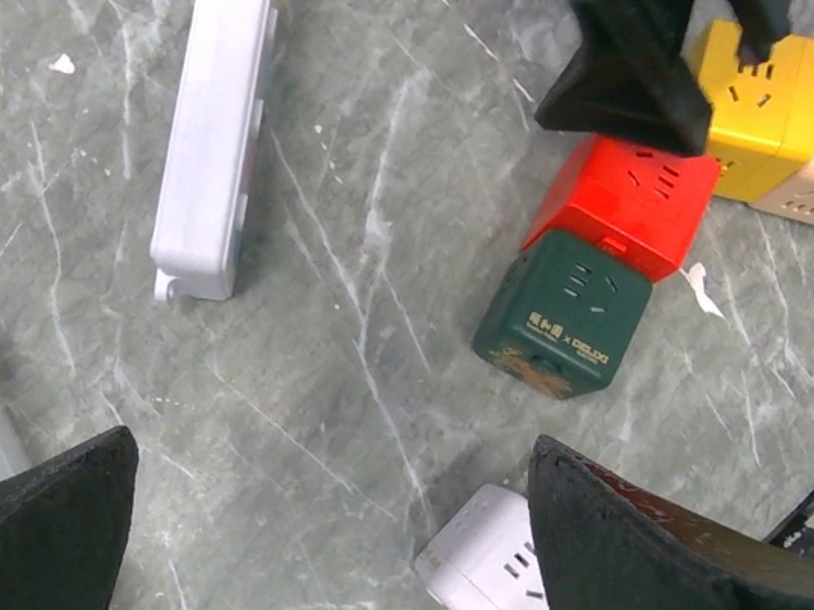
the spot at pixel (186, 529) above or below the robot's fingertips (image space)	below
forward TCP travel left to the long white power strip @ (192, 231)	12.5 centimeters
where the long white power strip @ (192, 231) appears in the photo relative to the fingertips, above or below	above
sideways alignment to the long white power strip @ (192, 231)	6.1 centimeters to the left
